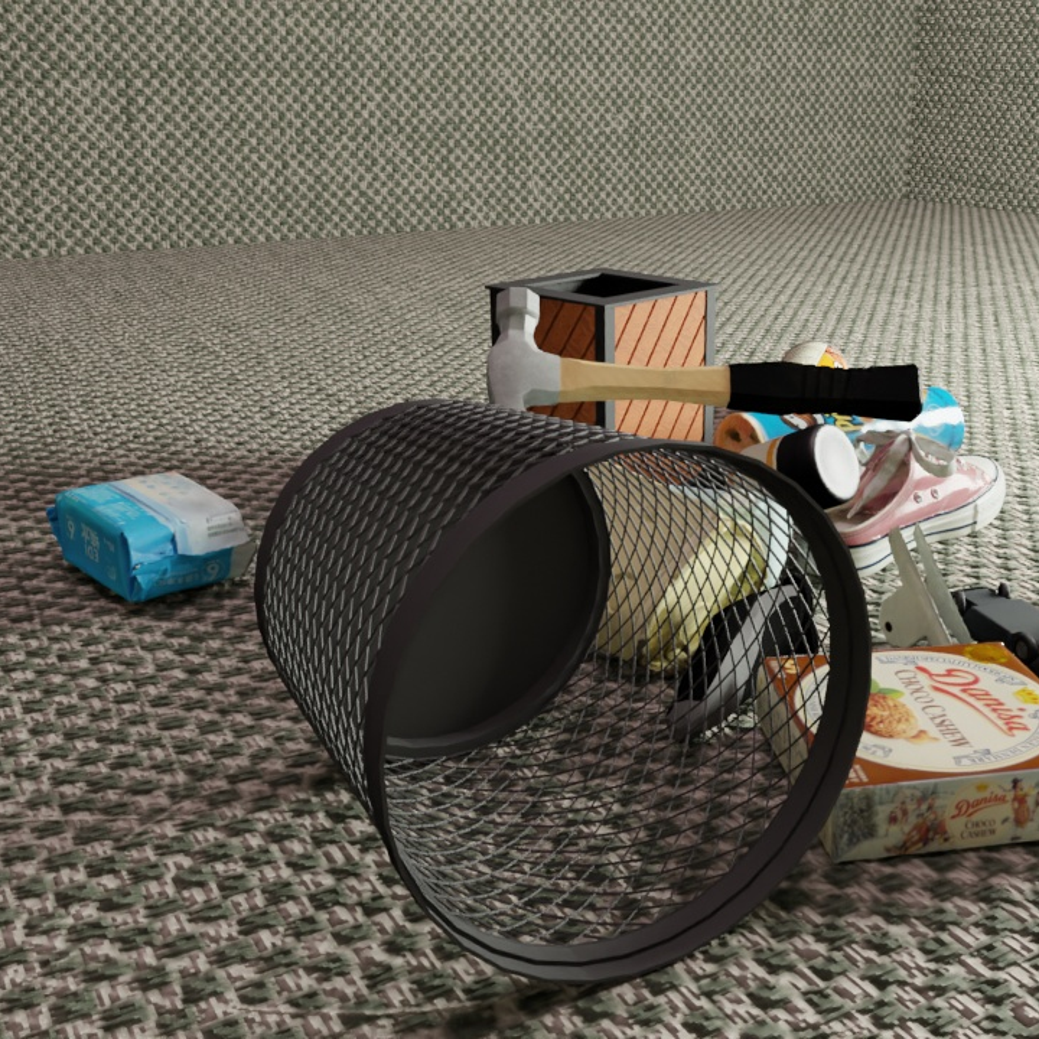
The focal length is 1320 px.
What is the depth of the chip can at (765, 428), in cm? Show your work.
Edges: (714, 444), (963, 414)
True size across the line of sight ~ 21.6 cm
Apparent size = sqrt((963 - 714)**2 + (444 - 414)**2) = 251 px
Depth = focal length * true size / apparent size = 1320 * 21.6 / 251 = 113.6 cm
